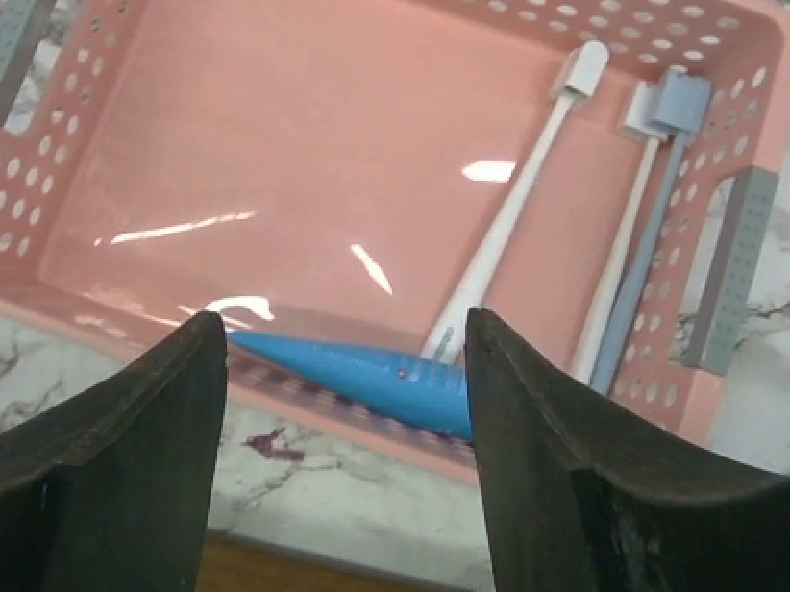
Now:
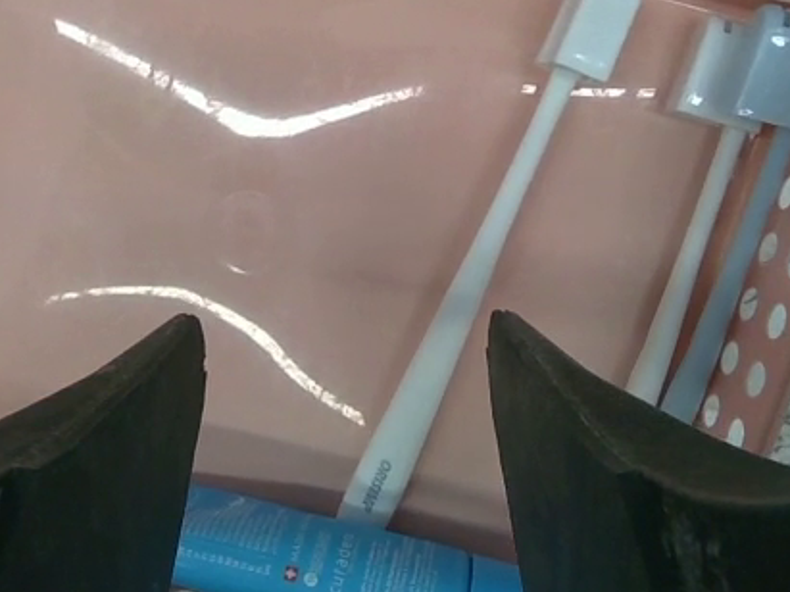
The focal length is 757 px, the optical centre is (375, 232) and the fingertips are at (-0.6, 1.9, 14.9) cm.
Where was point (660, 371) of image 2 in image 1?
[618, 271]
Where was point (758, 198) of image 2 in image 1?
[667, 175]
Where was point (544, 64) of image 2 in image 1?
[553, 95]
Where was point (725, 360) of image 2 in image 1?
[654, 262]
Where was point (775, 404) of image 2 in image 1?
[685, 261]
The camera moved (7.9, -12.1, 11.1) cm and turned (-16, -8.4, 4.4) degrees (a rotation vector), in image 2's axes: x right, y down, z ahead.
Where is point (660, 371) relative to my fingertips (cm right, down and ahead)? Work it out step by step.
Match in image 1: (618, 271)
Lens distortion: small
Without the rotation = (618, 271) rotated by (16, 8.4, -4.4) degrees = (751, 27)
Shift in y = 27 − 371 = -344 px
Pixels from centre = 27 − 232 = -205 px
Depth = (focal length × move down − pixels from centre × move ahead) ÷ shift = (757 × (-12.1) − (-205) × 11.1) ÷ (-344) = (-9159.7 − (-2275.5)) ÷ (-344) = -6884.2 ÷ (-344) = 20.0 cm
Right of the camera = (x − centre x) × depth ÷ focal length = (660 − 375) × 20.0 ÷ 757 = 7.5 cm
Down from the camera = (y − centre y) × depth ÷ focal length = (371 − 232) × 20.0 ÷ 757 = 3.7 cm
From the fingertips = (right, down, depth) − fingertips = (7.5, 3.7, 20.0) − (-0.6, 1.9, 14.9) = (8.1, 1.8, 5.1) cm
If I closed now, would that point be between the fingertips? no
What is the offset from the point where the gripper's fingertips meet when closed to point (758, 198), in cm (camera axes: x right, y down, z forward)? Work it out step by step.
Match in image 1: (667, 175)
Lens distortion: small
Without the rotation = (667, 175) rotated by (16, 8.4, -4.4) degrees = (815, -93)
Shift in y = -93 − 198 = -291 px
Pixels from centre = -93 − 232 = -325 px
Depth = (focal length × move down − pixels from centre × move ahead) ÷ shift = (757 × (-12.1) − (-325) × 11.1) ÷ (-291) = (-9159.7 − (-3607.5)) ÷ (-291) = -5552.2 ÷ (-291) = 19.1 cm
Right of the camera = (x − centre x) × depth ÷ focal length = (758 − 375) × 19.1 ÷ 757 = 9.7 cm
Down from the camera = (y − centre y) × depth ÷ focal length = (198 − 232) × 19.1 ÷ 757 = -0.9 cm
From the fingertips = (right, down, depth) − fingertips = (9.7, -0.9, 19.1) − (-0.6, 1.9, 14.9) = (10.3, -2.8, 4.2) cm
If I closed now, would that point be between the fingertips? no
